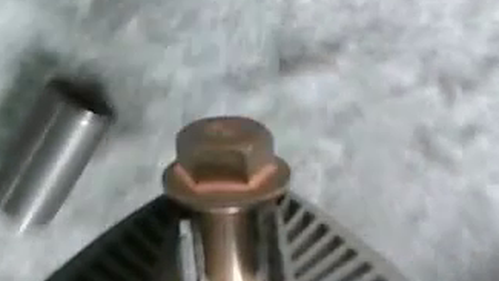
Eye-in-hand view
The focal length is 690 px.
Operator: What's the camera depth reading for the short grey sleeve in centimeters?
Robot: 15.7
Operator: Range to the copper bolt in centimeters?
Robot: 11.8
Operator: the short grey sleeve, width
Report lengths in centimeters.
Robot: 1.7
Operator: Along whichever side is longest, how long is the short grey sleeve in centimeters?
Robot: 3.7
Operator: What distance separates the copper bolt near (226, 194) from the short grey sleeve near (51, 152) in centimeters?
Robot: 5.6
